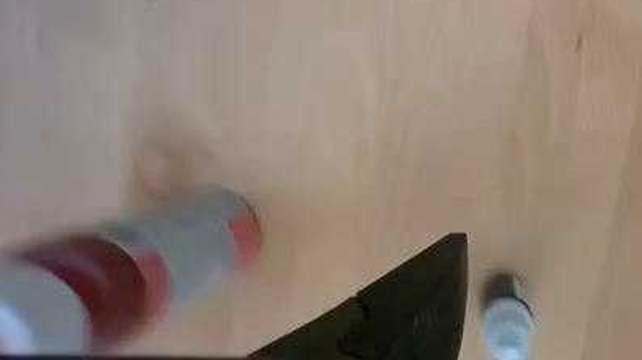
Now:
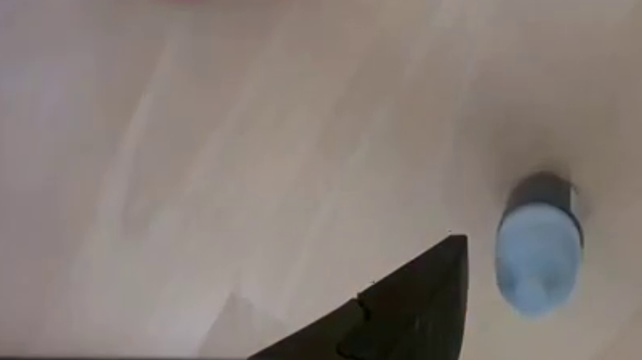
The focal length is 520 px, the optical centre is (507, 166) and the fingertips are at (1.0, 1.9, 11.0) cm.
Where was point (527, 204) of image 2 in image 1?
[491, 300]
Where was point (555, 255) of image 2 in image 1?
[516, 327]
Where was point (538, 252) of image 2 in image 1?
[507, 328]
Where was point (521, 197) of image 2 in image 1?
[488, 297]
